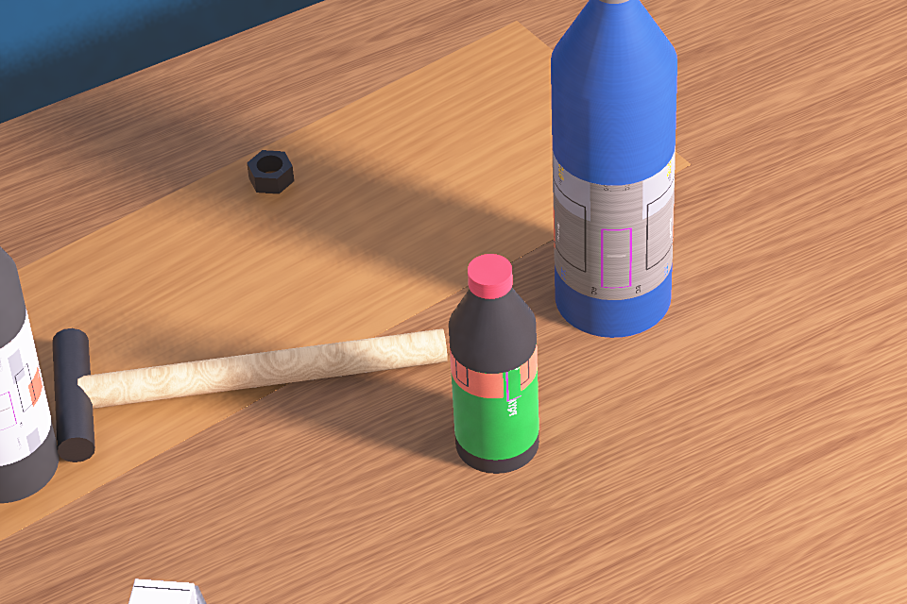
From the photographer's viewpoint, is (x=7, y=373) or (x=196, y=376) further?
(x=196, y=376)

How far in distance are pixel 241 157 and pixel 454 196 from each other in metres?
0.18

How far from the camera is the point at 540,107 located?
83.90 inches

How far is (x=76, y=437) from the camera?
6.108 feet

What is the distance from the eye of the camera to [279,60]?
218.7 cm

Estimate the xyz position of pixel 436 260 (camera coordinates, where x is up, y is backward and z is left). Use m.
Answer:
(0.032, -2.011, 0.013)

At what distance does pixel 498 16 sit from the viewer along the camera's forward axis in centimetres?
221.6

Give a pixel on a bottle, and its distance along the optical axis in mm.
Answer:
(494, 371), 1781 mm

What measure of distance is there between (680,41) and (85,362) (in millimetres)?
592

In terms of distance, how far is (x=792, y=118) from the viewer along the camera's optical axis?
2.11 metres

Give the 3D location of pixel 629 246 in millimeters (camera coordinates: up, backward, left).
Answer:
(40, -1880, -127)

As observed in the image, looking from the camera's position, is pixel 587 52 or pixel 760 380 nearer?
pixel 587 52

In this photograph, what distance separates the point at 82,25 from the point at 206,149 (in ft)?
1.41

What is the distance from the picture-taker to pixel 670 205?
1.89m

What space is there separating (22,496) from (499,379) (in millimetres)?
355

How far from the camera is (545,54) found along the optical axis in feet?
7.14

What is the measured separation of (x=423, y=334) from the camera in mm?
1920
